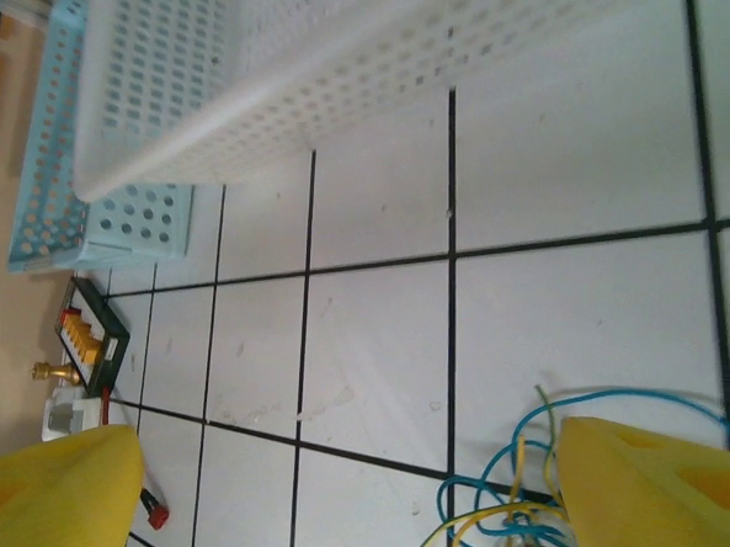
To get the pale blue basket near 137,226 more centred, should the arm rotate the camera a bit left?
yes
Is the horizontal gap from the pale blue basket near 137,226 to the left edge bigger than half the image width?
no
